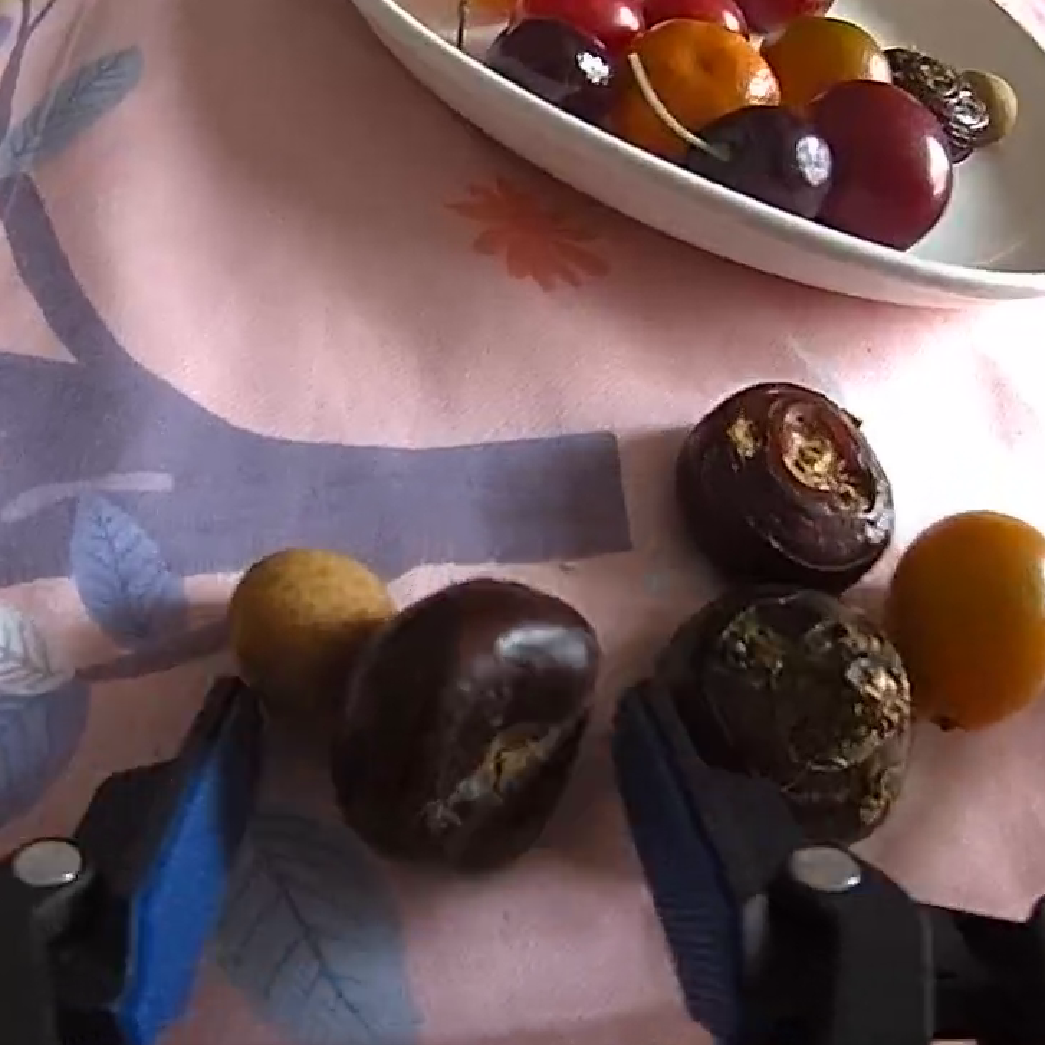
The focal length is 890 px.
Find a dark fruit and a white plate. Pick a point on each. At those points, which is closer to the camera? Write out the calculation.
Dark fruit: pixel (462, 730), depth ≈ 9.6 cm
White plate: pixel (1028, 224), depth ≈ 20.7 cm
Depths: 9.6 < 20.7
Closer: dark fruit
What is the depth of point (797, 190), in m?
0.155
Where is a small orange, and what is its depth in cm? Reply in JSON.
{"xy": [981, 594], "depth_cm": 12.0}
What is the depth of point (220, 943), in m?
0.107
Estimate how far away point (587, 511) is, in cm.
15.0
